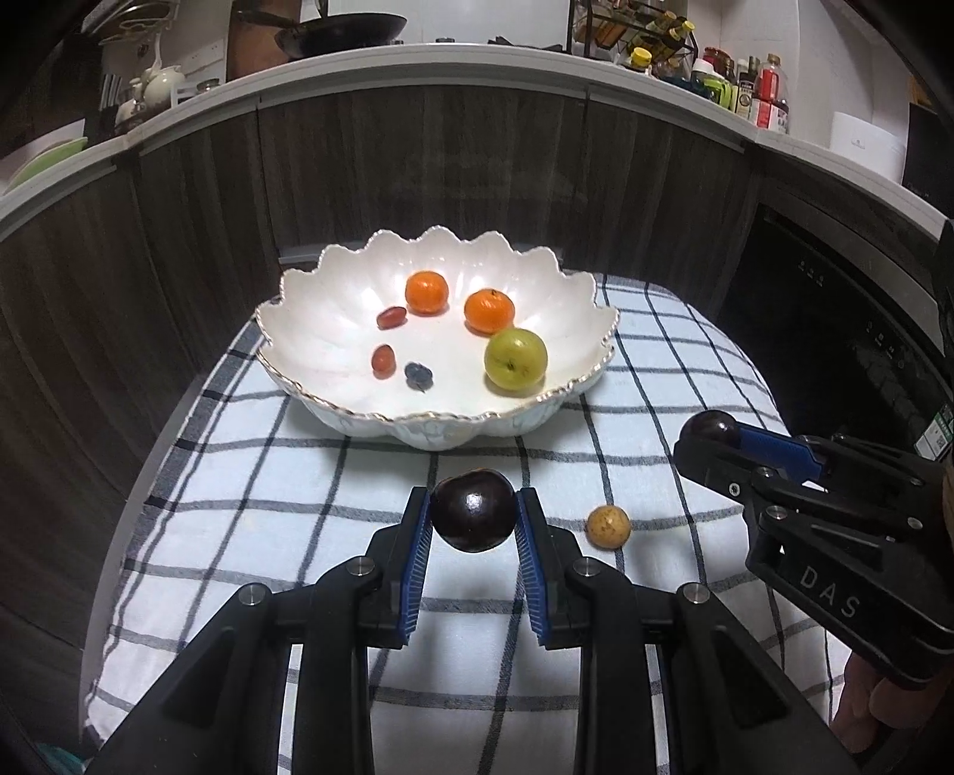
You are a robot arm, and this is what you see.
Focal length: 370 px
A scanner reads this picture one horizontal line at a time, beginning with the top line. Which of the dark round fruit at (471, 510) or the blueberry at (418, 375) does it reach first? the blueberry
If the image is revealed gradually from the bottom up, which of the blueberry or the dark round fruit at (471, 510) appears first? the dark round fruit
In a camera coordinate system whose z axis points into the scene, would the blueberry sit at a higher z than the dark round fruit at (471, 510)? yes
